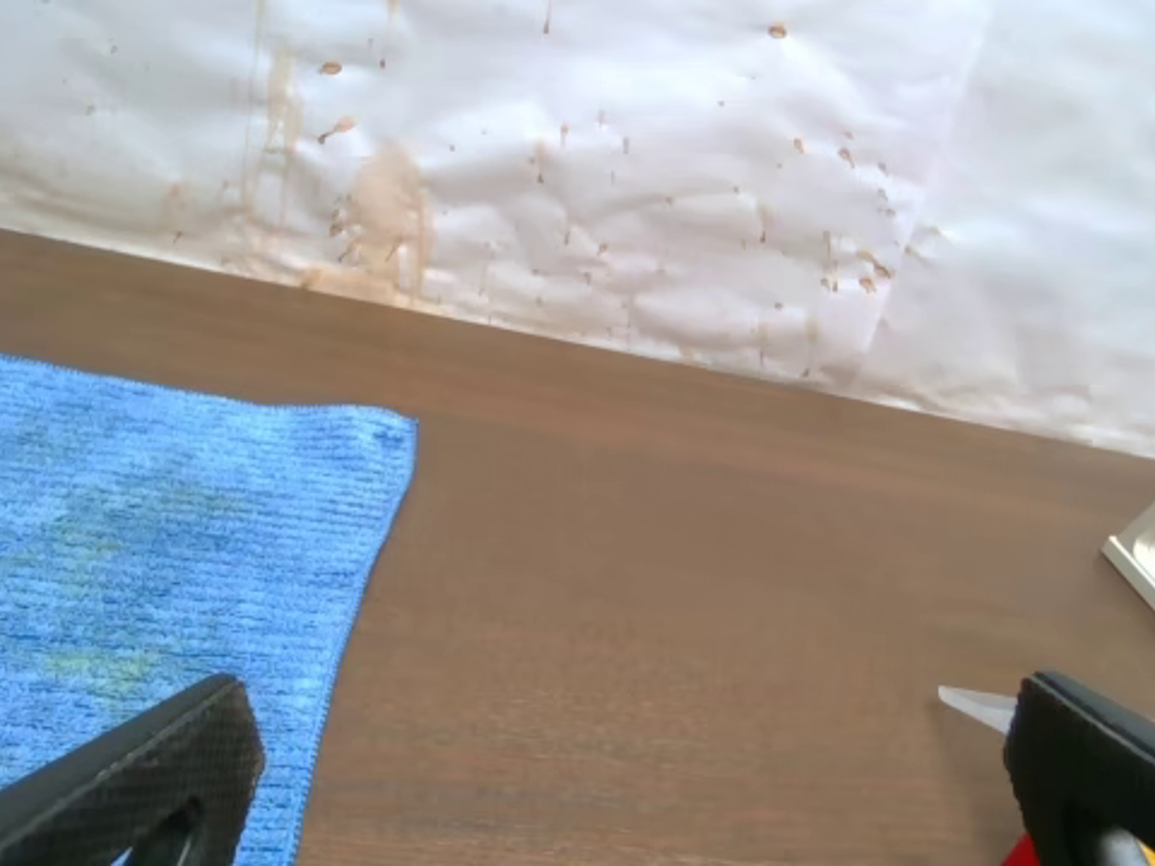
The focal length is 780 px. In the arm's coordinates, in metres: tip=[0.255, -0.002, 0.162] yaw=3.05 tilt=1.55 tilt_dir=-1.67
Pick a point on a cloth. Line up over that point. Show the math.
Cloth: at (78, 578)
Spot straight below the gripper: below the image
Gap right in the image ≈ -0.190 m
Gap up in the image ≈ 0.163 m
Image right, in the arm's axes = (cos(yaw), sin(yaw)) = (cos(3.05), sin(3.05)) = (-0.996, 0.091)
Image up, in the arm's axes = (-sin(yaw), cos(yaw)) = (-0.091, -0.996)
Move = gap right × image right + gap up × image up = -0.190 × (-0.996, 0.091) + 0.163 × (-0.091, -0.996) = (0.174, -0.180) m
New position = tip + move = (0.255, -0.002) + (0.174, -0.180) = (0.429, -0.182) m
Distance to move = √(0.174² + (-0.180)²) = 0.250 m
Lined up already (within 0.02 m)? 0.250 ≥ 0.02, so no
